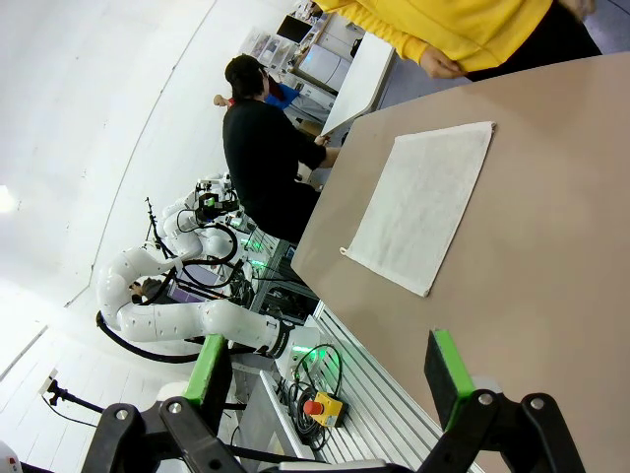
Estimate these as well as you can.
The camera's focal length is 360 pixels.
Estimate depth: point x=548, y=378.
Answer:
32.4 centimetres
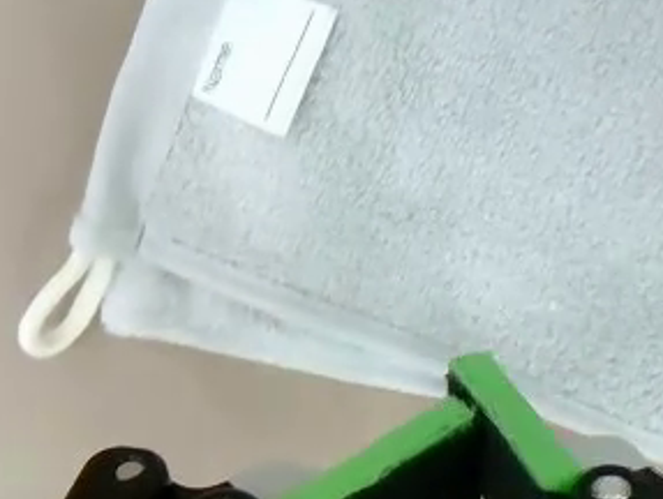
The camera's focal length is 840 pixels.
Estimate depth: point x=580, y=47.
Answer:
19.0 centimetres
